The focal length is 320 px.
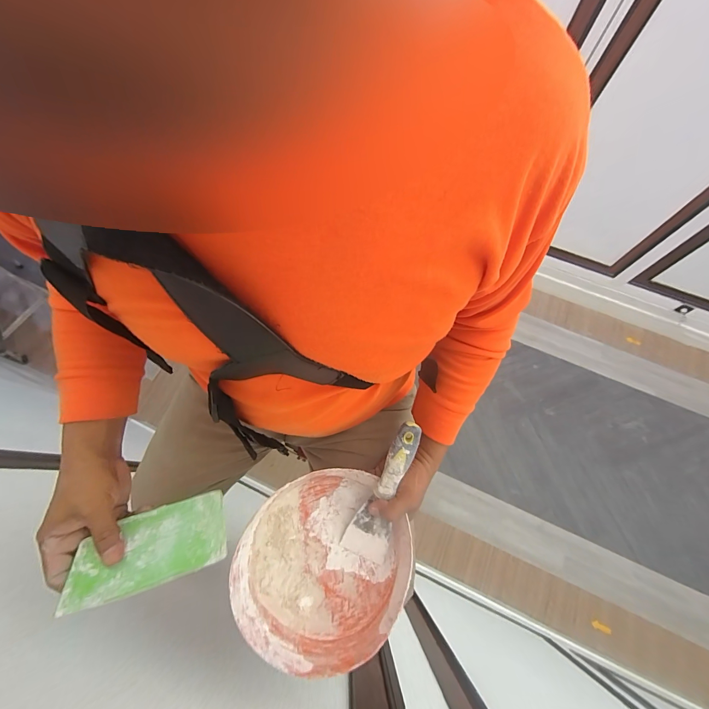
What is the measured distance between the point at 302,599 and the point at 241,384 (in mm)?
298

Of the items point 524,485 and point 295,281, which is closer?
point 295,281

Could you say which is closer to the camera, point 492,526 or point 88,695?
point 88,695

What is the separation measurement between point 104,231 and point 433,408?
0.373 meters

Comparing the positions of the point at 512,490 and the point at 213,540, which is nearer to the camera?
the point at 213,540

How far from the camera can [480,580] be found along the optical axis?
6.423 ft

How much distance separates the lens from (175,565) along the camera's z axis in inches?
13.29

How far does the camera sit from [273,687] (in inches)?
16.87

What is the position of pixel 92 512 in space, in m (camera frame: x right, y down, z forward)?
(-0.269, 0.163, 0.331)

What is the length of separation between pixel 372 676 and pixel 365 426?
483 mm

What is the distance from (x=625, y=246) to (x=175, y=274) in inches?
107.59

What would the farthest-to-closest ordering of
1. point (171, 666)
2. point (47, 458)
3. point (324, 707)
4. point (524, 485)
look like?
point (524, 485) → point (47, 458) → point (324, 707) → point (171, 666)

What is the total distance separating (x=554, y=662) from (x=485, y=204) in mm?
2138

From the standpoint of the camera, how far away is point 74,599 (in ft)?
1.016

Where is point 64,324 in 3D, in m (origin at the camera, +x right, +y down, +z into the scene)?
(-0.343, -0.036, 0.382)

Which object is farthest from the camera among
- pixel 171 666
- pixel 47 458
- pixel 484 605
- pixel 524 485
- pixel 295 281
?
pixel 524 485

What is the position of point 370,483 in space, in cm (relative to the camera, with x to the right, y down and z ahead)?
(2.2, 18.2, 45.2)

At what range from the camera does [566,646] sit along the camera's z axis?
1550 mm

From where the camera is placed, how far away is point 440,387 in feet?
1.371

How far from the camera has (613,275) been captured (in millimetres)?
2242

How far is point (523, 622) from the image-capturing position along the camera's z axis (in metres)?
1.720

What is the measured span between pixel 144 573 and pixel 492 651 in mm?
1972

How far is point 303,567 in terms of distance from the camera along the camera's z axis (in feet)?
1.394
